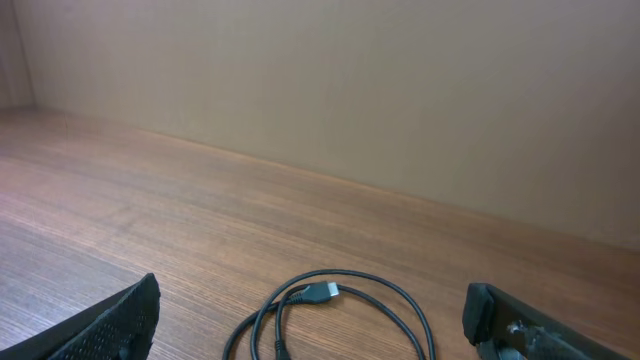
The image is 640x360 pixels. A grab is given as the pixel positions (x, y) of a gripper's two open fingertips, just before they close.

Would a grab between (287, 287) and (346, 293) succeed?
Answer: Yes

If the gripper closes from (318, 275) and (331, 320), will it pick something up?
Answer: Yes

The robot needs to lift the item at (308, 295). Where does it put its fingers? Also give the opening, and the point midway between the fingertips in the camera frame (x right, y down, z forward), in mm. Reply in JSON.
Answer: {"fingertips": [[313, 315], [320, 278]], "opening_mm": 56, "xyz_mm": [0, 126, 350]}

